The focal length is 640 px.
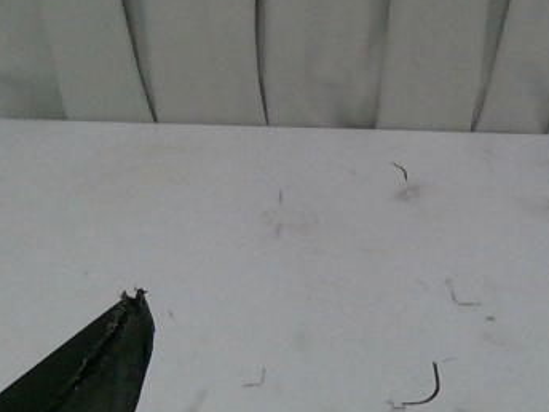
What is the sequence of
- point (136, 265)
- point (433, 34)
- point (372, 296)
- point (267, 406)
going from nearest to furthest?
1. point (267, 406)
2. point (372, 296)
3. point (136, 265)
4. point (433, 34)

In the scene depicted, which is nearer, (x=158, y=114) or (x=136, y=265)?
(x=136, y=265)

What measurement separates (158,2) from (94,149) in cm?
16.5

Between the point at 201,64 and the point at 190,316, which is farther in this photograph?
the point at 201,64

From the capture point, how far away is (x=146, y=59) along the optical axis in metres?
0.67

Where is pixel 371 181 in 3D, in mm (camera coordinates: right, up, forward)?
(94, 24, 611)

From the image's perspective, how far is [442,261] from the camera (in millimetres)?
510

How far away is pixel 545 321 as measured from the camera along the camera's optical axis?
1.478ft

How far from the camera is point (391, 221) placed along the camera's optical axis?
21.94 inches

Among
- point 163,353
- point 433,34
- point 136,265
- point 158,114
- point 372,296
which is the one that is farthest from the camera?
point 158,114

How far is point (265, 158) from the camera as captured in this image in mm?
649

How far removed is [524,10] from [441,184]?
0.608ft

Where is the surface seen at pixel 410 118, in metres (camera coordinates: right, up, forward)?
(0.149, 0.095, 0.679)

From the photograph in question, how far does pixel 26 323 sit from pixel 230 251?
157mm

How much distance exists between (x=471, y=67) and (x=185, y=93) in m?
0.30

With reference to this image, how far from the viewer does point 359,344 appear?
0.44 meters

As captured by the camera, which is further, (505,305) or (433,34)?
(433,34)

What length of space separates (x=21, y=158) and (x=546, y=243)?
19.98 inches

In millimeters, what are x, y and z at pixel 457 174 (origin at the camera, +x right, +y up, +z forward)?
(181, 31, 616)

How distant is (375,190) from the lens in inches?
23.55

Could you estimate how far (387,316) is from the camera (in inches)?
18.17

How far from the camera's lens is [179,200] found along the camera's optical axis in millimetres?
592

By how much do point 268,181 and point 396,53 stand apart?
0.18m
